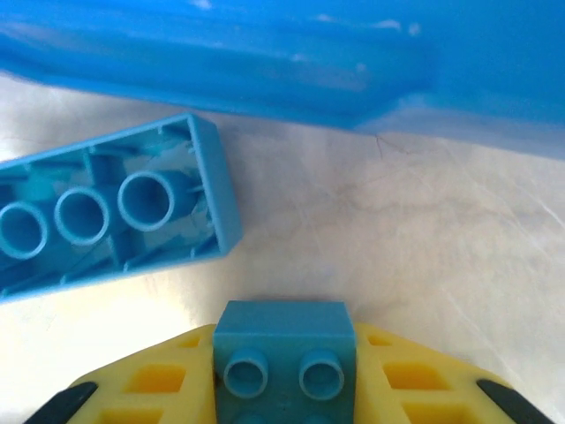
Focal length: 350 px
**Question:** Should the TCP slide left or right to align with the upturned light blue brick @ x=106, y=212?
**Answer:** left

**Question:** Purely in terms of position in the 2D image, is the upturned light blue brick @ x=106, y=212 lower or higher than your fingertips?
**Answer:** higher

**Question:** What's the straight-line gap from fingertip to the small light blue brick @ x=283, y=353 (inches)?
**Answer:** 0.8 in

